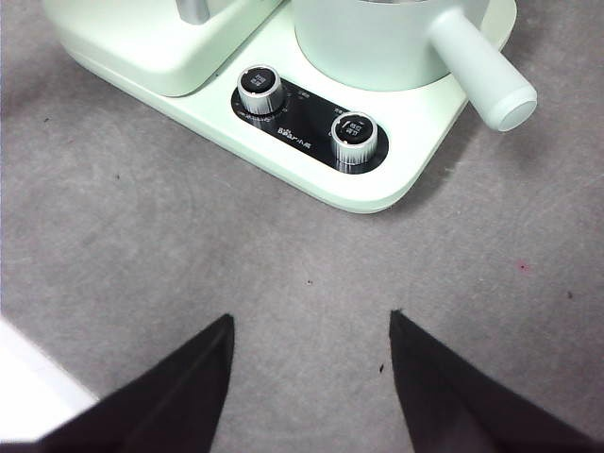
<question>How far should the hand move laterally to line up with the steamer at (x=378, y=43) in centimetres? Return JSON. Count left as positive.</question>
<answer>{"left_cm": -4.7}</answer>
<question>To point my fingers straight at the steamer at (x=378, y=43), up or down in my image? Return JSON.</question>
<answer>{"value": "up"}</answer>
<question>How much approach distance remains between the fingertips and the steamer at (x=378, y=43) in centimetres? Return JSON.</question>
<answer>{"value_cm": 21.6}</answer>
